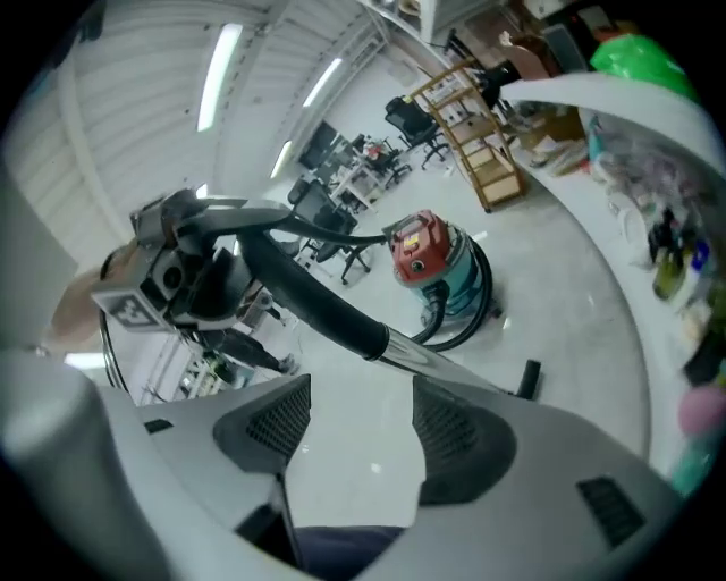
**Where along the depth axis is the surface at (x=309, y=449), counting from the camera?
1) 213.0 centimeters
2) 137.4 centimeters
3) 57.2 centimeters
4) 88.7 centimeters**
4

**Depth estimate for the surface at (x=332, y=137), please.
1) 1829.1 centimeters
2) 209.9 centimeters
3) 432.0 centimeters
4) 888.9 centimeters**
3

**quick check: the surface at (x=369, y=372) or the surface at (x=334, y=190) closer to cam?
1) the surface at (x=369, y=372)
2) the surface at (x=334, y=190)**
1

**Which is closer to the camera if you compare the surface at (x=398, y=411) and the surface at (x=379, y=287)?
1) the surface at (x=398, y=411)
2) the surface at (x=379, y=287)**
1

**Say the depth of the surface at (x=319, y=396).
1) 302.0 centimeters
2) 188.3 centimeters
3) 117.4 centimeters
4) 484.3 centimeters**
3

